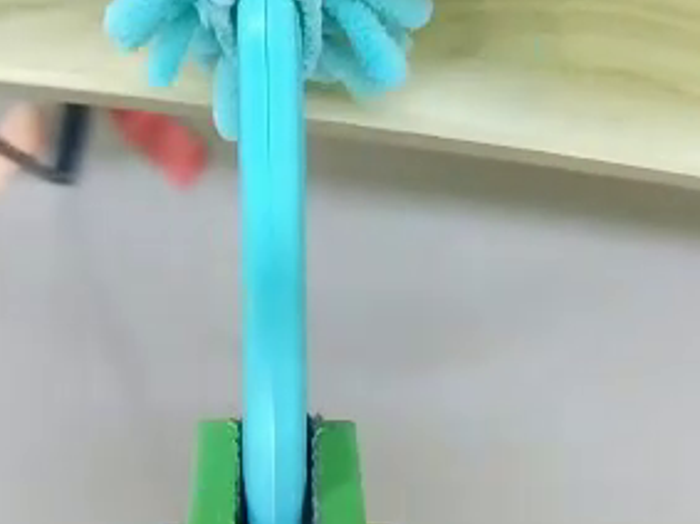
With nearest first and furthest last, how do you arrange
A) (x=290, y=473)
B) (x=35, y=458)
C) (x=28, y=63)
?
(x=290, y=473)
(x=28, y=63)
(x=35, y=458)

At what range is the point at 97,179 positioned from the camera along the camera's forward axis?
375mm

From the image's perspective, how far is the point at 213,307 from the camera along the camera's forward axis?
1.218 ft

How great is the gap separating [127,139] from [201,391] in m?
0.113

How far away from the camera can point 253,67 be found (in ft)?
0.421

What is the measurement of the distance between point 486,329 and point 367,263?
0.057m

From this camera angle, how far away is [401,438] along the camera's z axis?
14.48 inches

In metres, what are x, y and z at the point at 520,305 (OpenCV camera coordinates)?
(0.072, 0.018, 0.375)

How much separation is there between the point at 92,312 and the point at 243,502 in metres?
0.260

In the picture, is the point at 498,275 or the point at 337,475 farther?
the point at 498,275

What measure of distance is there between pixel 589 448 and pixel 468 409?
5.6cm

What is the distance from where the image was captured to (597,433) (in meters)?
0.370

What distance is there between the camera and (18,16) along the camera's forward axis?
0.217 meters

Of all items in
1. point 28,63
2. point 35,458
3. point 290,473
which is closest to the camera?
point 290,473

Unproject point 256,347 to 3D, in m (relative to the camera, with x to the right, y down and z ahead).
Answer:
(-0.013, 0.012, 0.126)

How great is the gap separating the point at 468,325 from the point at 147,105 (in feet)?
0.635

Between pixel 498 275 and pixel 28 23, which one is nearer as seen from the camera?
pixel 28 23

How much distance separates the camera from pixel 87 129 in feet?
1.237

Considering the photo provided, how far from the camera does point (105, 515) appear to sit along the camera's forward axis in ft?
1.188

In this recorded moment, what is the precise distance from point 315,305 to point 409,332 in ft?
0.133

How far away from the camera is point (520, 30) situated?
21.9 centimetres

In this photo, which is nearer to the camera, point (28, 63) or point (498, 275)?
point (28, 63)

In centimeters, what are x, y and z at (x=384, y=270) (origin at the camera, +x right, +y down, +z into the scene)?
(1.5, 0.4, 37.4)
